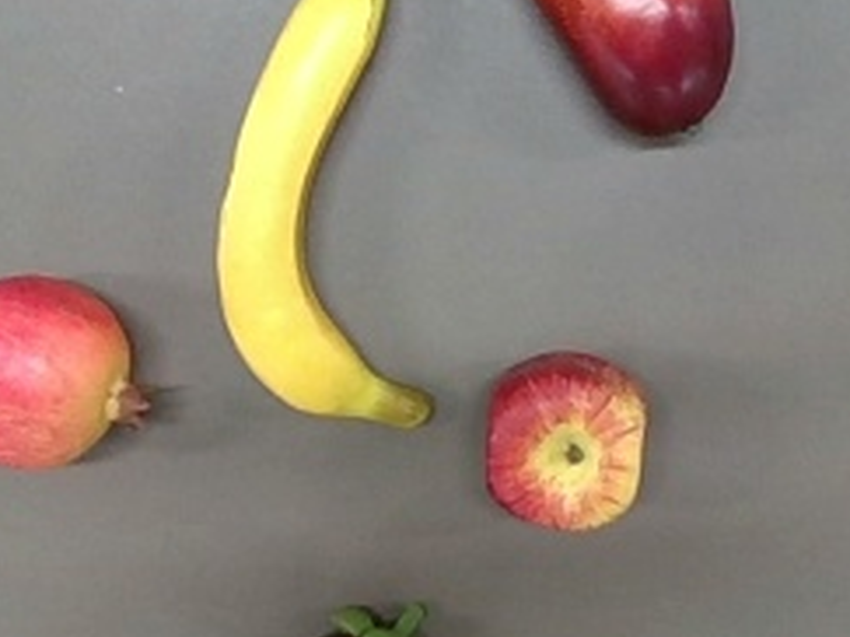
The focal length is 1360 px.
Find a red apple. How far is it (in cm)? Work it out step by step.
Position in the image: (561, 411)
Endpoints: (566, 351), (566, 530)
Size in the image = 530 − 351 = 179 px
True size ≈ 6.8 cm
Depth = focal length × true size ÷ size in the image = 1360 × 6.8 ÷ 179 = 51.7 cm
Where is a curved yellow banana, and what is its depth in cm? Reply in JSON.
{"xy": [288, 341], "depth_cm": 54.2}
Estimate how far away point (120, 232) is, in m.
0.572
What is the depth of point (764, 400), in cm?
56.9
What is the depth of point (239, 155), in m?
0.528
